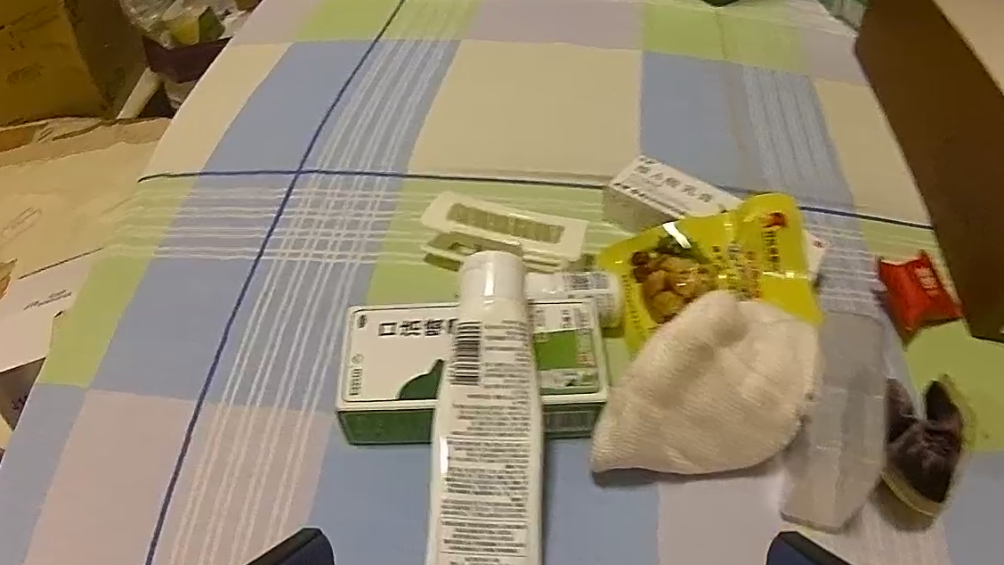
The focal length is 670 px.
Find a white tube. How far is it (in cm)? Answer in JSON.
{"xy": [486, 427], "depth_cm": 26.0}
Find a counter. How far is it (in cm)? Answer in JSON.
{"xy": [551, 106], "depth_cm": 43.8}
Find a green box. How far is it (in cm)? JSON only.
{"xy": [391, 382], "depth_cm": 27.3}
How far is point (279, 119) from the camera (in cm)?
42.3
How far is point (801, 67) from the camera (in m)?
0.50
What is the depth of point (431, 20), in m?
0.50
